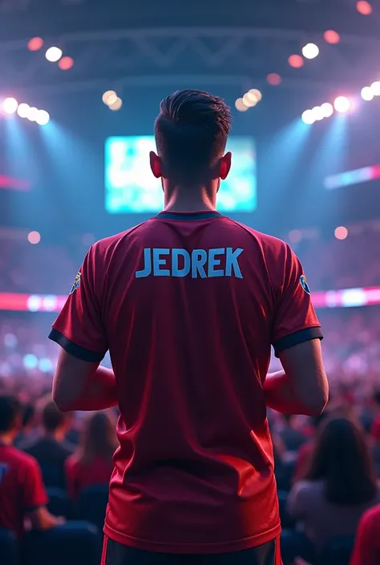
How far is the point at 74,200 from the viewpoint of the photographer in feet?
90.4

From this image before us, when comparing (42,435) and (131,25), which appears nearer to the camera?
(42,435)

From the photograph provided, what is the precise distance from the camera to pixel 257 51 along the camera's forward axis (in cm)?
2020

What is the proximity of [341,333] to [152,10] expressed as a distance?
52.7 ft

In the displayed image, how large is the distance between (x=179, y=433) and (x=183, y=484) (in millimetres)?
121

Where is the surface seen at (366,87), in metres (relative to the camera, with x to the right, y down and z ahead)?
(5.32, -5.86, 21.77)

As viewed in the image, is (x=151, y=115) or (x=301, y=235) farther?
(x=301, y=235)

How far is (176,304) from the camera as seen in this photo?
186 centimetres

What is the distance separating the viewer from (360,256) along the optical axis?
29.6 meters

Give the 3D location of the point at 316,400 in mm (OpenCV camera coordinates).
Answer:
(319, 297, 1825)

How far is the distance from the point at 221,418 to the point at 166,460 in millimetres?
172

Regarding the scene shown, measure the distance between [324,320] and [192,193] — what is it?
2829 cm

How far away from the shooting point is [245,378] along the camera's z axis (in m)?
1.83

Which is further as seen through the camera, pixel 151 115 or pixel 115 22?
pixel 151 115

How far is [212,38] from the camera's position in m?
19.9

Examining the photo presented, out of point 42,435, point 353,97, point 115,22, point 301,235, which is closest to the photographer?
point 42,435

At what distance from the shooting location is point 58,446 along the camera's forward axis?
6246 mm

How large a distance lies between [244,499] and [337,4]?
17.1 metres

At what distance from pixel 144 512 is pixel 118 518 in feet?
0.31

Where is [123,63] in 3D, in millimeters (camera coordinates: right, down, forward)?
(-1925, -6294, 20797)

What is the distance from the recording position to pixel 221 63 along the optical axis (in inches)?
800

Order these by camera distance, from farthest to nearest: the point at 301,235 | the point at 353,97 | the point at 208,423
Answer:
the point at 301,235, the point at 353,97, the point at 208,423

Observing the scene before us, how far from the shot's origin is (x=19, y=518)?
4262 millimetres
